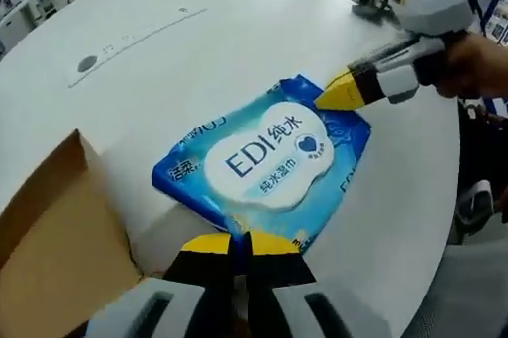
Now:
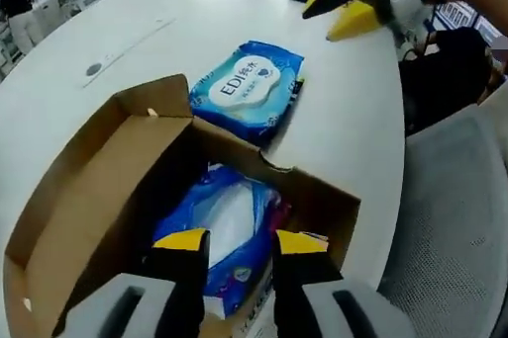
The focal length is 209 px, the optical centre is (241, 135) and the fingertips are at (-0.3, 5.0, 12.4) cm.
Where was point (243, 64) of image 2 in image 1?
[278, 116]
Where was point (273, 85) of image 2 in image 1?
[318, 176]
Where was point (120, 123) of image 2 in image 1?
[82, 170]
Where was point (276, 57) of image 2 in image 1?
[332, 118]
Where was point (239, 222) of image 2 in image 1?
out of view
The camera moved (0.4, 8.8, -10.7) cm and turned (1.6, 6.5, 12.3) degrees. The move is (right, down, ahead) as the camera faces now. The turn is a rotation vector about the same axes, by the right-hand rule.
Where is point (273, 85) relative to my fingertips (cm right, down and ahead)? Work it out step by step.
Match in image 1: (318, 176)
Lens distortion: small
Corrected for the turn = (318, 176) rotated by (-1.6, -6.5, -12.3) degrees = (300, 166)
Shift in y = 166 - 85 = 81 px
Pixels from centre = 166 - 135 = 31 px
Depth = (focal length * move down - pixels from centre * move ahead) / shift = (209 * 8.8 - 31 * (-10.7)) / 81 = (1839.2 - (-331.7)) / 81 = 2170.9 / 81 = 26.8 cm
Right of the camera ≈ 4.3 cm
Down from the camera ≈ -6.6 cm
From the fingertips = (right, down, depth) - fingertips = (4.3, -6.6, 26.8) - (-0.3, 5.0, 12.4) = (4.6, -11.6, 14.4) cm
Between the fingers? no
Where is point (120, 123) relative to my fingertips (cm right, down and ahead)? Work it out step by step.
Match in image 1: (82, 170)
Lens distortion: too large to triangulate
Depth ≈ 25.3 cm
Right of the camera ≈ -16.7 cm
Down from the camera ≈ -1.7 cm
From the fingertips = (right, down, depth) - fingertips = (-16.7, -1.7, 25.3) - (-0.3, 5.0, 12.4) = (-16.4, -6.7, 12.9) cm
Between the fingers? no
